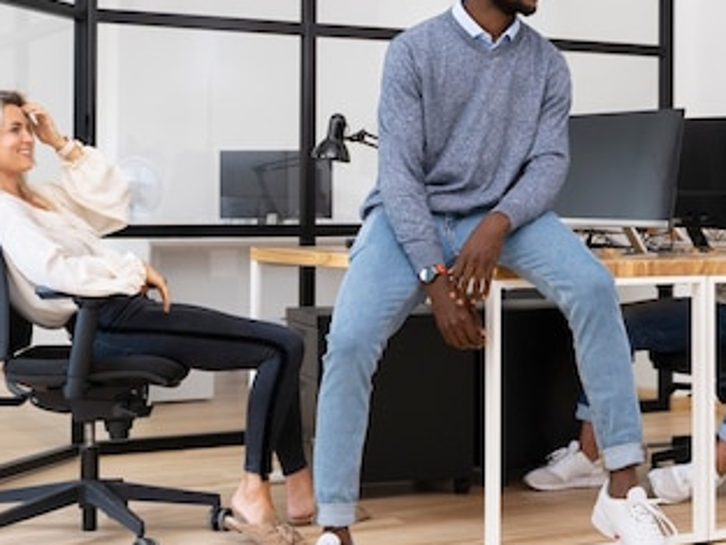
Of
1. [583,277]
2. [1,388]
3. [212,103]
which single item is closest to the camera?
[583,277]

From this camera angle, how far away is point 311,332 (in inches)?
187

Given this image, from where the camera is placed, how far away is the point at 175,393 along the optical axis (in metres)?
5.66

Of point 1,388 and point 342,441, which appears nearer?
point 342,441

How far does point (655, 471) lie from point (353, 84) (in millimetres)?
1919

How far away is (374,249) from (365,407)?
13.9 inches

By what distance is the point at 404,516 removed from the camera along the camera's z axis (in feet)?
14.4

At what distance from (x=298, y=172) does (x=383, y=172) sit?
6.81 feet

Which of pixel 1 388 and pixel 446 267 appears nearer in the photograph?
pixel 446 267

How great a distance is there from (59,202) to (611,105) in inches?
107

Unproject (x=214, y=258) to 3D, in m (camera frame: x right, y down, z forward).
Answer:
(-0.51, -0.05, 5.58)

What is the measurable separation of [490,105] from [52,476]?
85.3 inches

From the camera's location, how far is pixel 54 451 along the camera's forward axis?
17.2 feet

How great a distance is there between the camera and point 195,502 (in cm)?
413

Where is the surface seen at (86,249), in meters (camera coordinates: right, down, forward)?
(-0.69, -0.06, 4.11)

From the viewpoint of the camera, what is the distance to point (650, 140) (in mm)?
4222

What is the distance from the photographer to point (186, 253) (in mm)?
5529

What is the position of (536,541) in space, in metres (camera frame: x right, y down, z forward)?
(0.44, 0.68, 4.04)

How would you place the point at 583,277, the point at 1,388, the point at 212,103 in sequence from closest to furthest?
the point at 583,277, the point at 1,388, the point at 212,103

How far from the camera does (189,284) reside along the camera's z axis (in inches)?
218

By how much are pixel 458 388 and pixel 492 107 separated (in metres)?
1.23

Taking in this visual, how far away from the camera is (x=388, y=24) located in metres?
5.78
